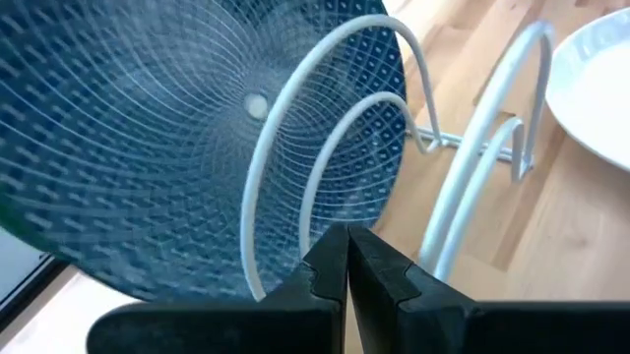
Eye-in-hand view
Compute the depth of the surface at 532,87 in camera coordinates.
The surface at 532,87 has a depth from the camera of 31.7 cm.
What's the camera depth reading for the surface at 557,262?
From where the picture was taken, the surface at 557,262 is about 22.3 cm away.
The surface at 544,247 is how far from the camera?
The distance between the camera and the surface at 544,247 comes out to 23.1 cm.
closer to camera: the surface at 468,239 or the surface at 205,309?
Between the surface at 468,239 and the surface at 205,309, the lens is nearest to the surface at 205,309.
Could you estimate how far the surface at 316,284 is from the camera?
The distance between the lens and the surface at 316,284 is 6.4 cm.
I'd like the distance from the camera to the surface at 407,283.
The depth of the surface at 407,283 is 6.5 cm.
